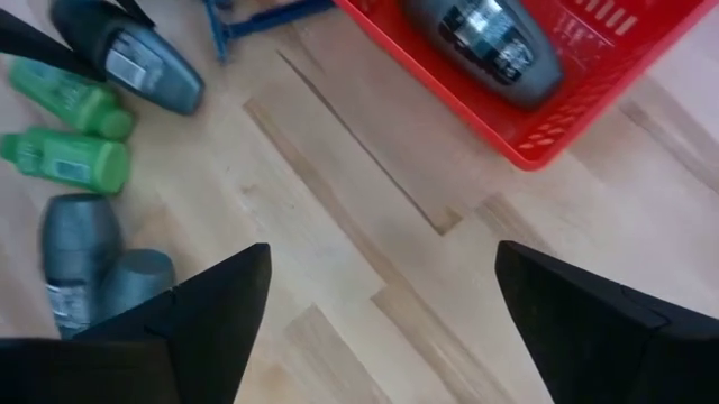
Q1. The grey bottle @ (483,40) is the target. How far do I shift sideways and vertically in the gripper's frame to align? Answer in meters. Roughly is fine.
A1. right 0.05 meters, up 0.07 meters

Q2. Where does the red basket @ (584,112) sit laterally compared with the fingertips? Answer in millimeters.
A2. right 89 millimeters

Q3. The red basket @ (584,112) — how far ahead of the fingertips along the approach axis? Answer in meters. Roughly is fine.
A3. roughly 0.07 meters

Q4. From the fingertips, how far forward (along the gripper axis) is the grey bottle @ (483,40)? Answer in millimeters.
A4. roughly 105 millimeters

